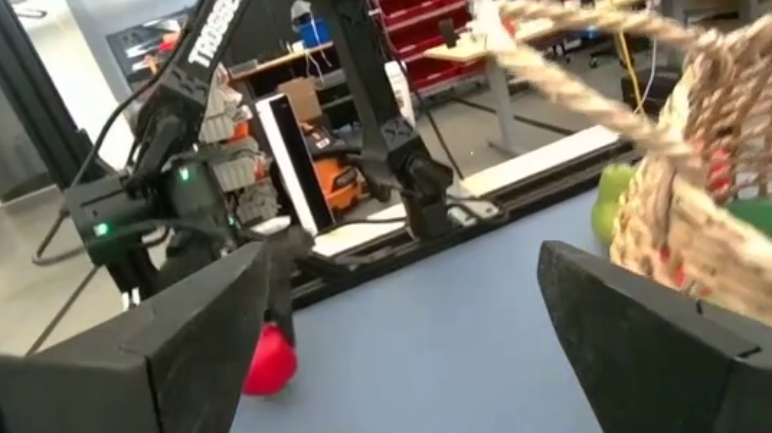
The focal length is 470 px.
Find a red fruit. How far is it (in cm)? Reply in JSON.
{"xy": [274, 364], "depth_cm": 42.9}
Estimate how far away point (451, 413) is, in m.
0.373
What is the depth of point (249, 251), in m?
0.100
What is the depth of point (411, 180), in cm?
57.0
